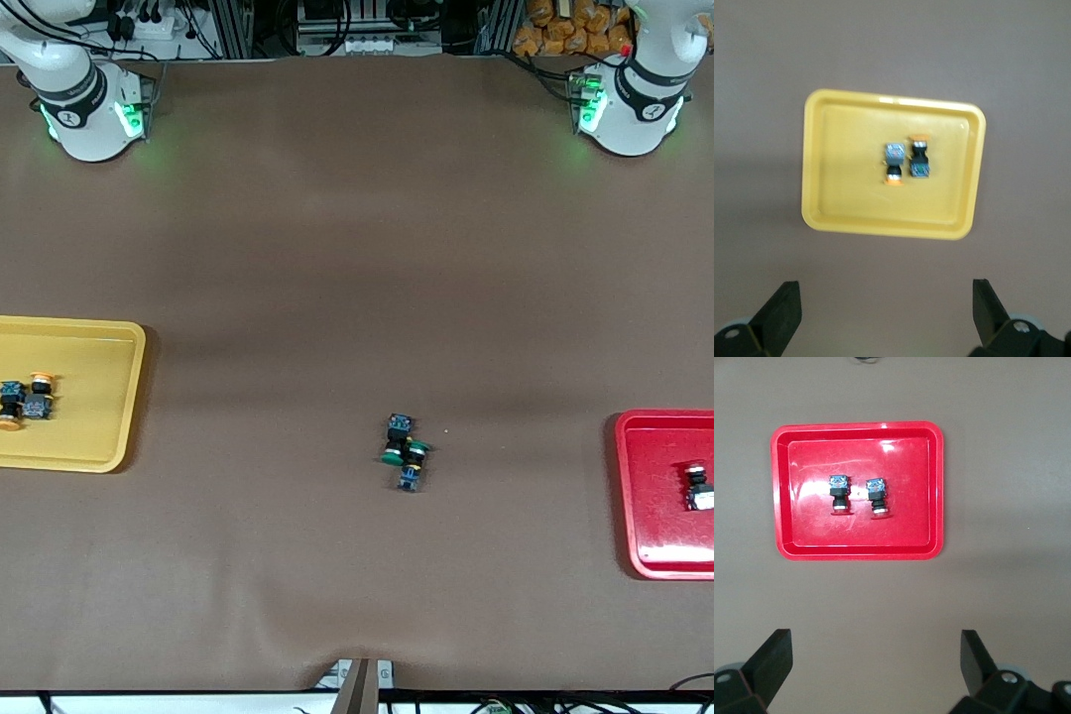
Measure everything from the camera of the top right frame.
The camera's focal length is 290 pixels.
What depth would a depth sensor at the camera report for pixel (874, 70) in millimeters?
Answer:
552
What depth does the camera see the tray located at (825, 147) at in millimeters?
Answer:
578
distance camera pixel (923, 304)
(in millimeters)
Answer:
637
